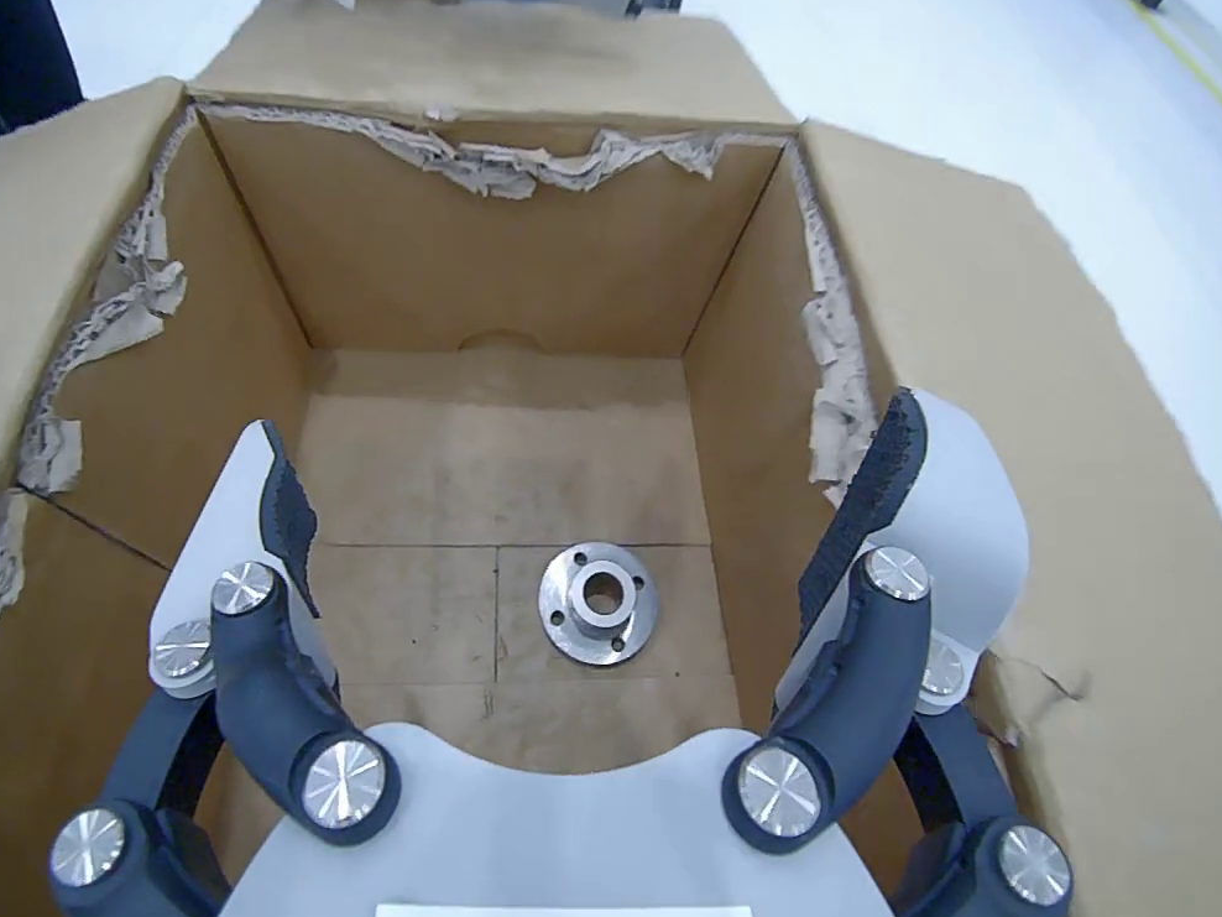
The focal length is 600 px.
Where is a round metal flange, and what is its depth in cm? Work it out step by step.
Position in the image: (596, 592)
Edge pixels: (598, 542), (598, 665)
Size in the image = 665 − 542 = 123 px
Physical size ≈ 5.4 cm
Depth = focal length × physical size / size in the image = 600 × 5.4 / 123 = 26.3 cm
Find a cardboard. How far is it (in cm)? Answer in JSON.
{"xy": [491, 384], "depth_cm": 33.2}
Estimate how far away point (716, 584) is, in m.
0.288
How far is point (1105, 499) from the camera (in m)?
0.159
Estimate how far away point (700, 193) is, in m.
0.257
